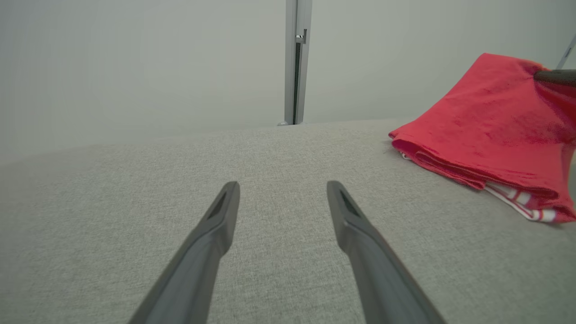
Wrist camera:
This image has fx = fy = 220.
In this image, is the spot at pixel (308, 65) over 200 cm away from the camera?
Answer: no
Determine whether the garment at (486, 130) is located at a distance greater than 13 cm from the camera.
Answer: yes
Which of the vertical post at (294, 63) and the spot at pixel (110, 308) is the camera farther from?
Answer: vertical post at (294, 63)
Camera distance of the spot at pixel (271, 30), in cm? Leave out the unit.
Answer: 57.1
